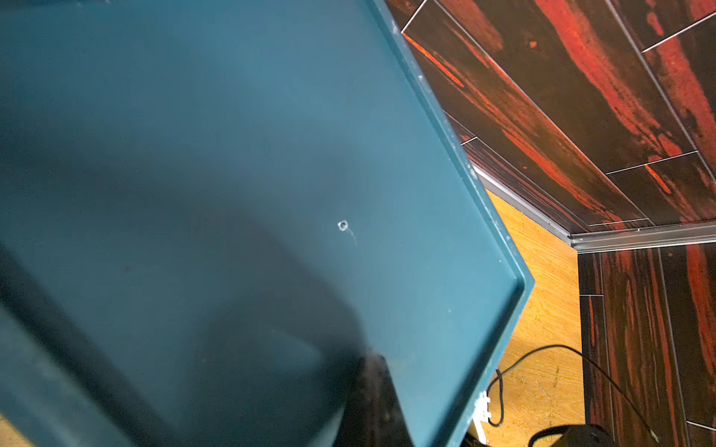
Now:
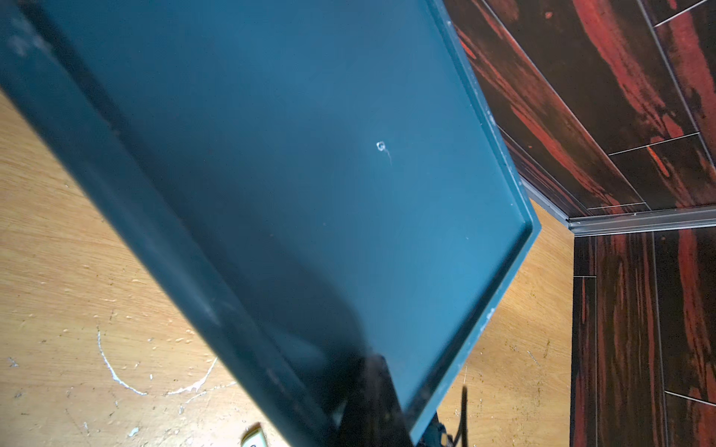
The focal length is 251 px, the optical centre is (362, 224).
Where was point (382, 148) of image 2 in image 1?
[344, 227]
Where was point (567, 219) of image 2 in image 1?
[569, 236]
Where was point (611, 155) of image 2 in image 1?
[609, 174]
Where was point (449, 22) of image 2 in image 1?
[420, 76]
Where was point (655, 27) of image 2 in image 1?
[642, 52]
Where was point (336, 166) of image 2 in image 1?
[286, 262]
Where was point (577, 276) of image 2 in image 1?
[584, 295]
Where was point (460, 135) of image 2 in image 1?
[438, 194]
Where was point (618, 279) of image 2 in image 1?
[627, 297]
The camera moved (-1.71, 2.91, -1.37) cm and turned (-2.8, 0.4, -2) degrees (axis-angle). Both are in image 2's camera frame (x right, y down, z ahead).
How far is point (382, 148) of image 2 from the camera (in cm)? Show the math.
In image 1: (344, 227)
Lens distortion: small
Without the rotation = (344, 227) rotated by (2.8, -0.4, 2) degrees = (342, 214)
Shift in y = 214 - 148 = 66 px
Pixels from centre = 214 - 224 = -10 px
Depth = (focal length * move down - pixels from centre * move ahead) / shift = (251 * 2.91 - (-10) * (-1.37)) / 66 = (730.41 - 13.7) / 66 = 716.71 / 66 = 10.9 cm
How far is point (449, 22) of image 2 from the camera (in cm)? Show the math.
In image 1: (420, 76)
Lens distortion: small, but non-square pixels can throw off triangulation
Estimated depth ~ 14.4 cm
